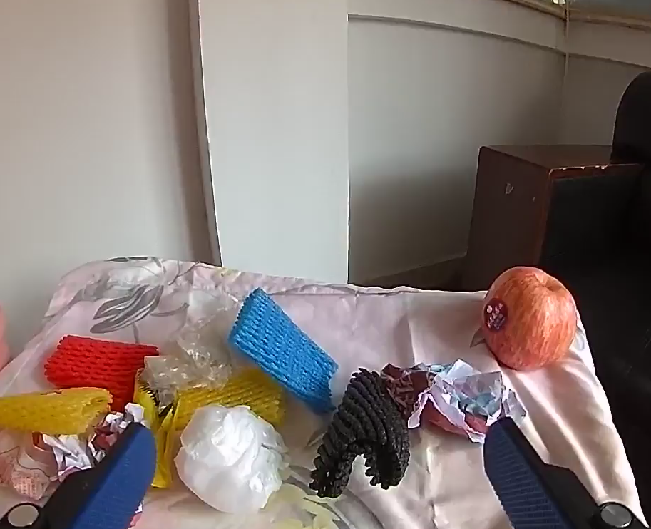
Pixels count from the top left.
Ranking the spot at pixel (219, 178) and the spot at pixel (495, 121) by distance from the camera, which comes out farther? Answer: spot at pixel (495, 121)
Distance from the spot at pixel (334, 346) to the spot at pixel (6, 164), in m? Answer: 0.720
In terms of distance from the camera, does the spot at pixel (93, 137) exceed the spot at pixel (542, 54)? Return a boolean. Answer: false
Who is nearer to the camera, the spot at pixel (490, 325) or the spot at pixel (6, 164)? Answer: spot at pixel (490, 325)
